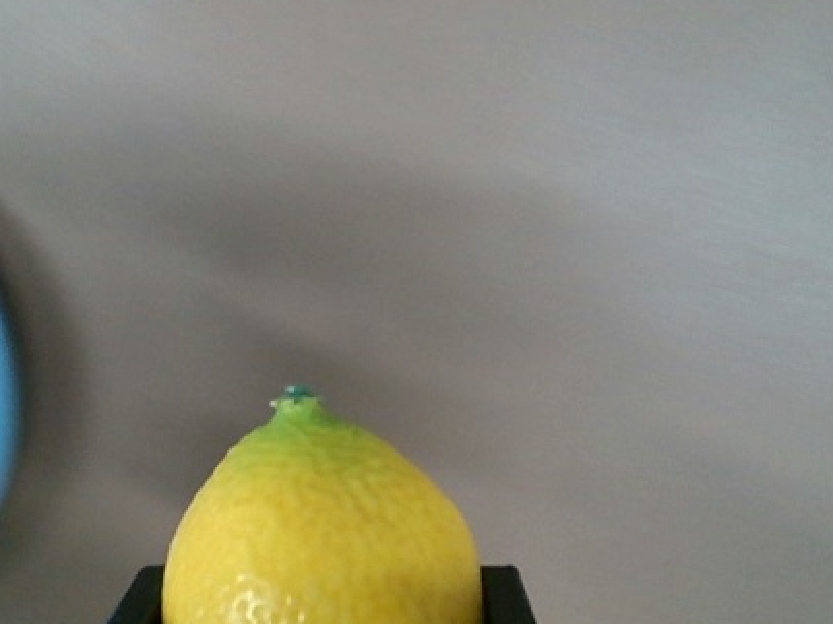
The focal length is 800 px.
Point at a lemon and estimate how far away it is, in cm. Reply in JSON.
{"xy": [321, 589], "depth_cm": 12.7}
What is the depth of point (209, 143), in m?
0.290
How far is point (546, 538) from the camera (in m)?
0.287
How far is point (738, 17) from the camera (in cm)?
25.3
